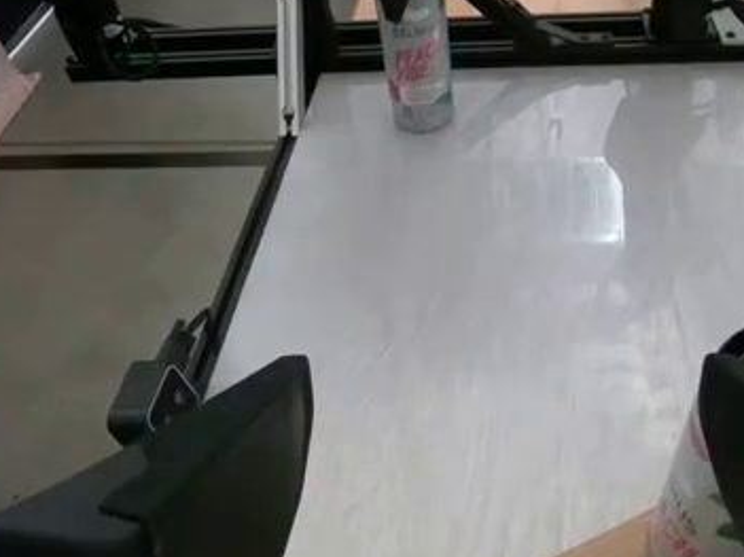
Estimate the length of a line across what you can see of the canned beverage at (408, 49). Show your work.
Actual size ≈ 5.4 cm
Edge pixels: (384, 51), (447, 46)
Apparent size = √((447 - 384)² + (51 - 46)²) = 63 px
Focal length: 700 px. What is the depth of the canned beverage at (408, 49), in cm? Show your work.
Depth = focal length · actual size / apparent size = 700 · 5.4 / 63 = 60.0 cm
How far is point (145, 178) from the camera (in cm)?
204.6
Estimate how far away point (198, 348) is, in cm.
48.9
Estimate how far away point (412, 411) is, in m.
0.439
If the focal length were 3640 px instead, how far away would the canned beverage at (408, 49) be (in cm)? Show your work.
Depth = focal length · actual size / apparent size = 3640 · 5.4 / 63 = 312.0 cm
